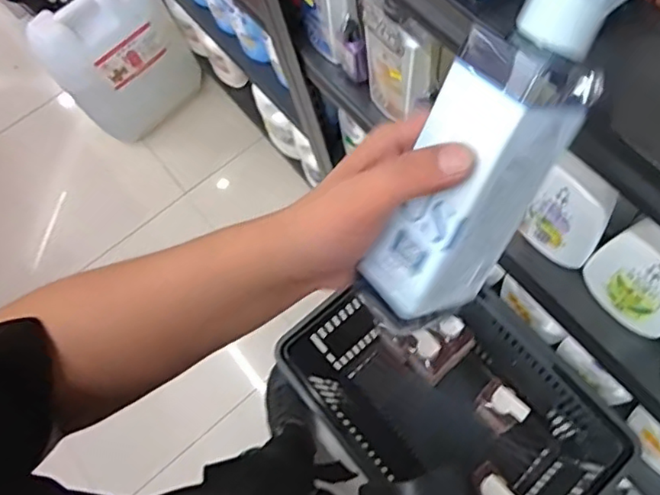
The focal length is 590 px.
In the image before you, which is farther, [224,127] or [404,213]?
[224,127]

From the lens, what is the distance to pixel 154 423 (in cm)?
162.1

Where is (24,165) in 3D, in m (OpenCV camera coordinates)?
(-1.030, -0.290, 2.125)

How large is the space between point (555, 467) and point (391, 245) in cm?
87.7

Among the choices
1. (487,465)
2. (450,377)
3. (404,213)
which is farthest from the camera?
(450,377)

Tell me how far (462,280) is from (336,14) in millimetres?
522

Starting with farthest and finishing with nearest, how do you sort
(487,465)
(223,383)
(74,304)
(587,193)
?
(223,383) > (487,465) > (587,193) > (74,304)

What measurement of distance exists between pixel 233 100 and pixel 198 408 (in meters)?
0.93

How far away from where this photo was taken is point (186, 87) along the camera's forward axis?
192.0cm

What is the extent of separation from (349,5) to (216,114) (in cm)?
130.2

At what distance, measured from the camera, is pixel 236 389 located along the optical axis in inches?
64.27

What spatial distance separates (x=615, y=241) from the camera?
1.923ft

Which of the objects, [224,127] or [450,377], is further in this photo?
[224,127]

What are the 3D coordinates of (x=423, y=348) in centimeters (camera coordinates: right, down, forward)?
(15.5, 16.1, 95.2)

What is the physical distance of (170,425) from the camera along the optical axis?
1626 mm

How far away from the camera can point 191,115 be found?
6.468 feet

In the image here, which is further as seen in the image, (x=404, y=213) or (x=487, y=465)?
(x=487, y=465)

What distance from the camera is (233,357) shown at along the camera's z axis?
5.376ft

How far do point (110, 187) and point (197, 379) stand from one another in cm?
84.0

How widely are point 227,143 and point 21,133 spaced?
708 mm

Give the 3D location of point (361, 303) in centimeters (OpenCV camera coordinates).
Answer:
(5.8, 9.3, 101.4)

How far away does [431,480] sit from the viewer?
31.4cm

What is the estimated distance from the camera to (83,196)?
2.13 m
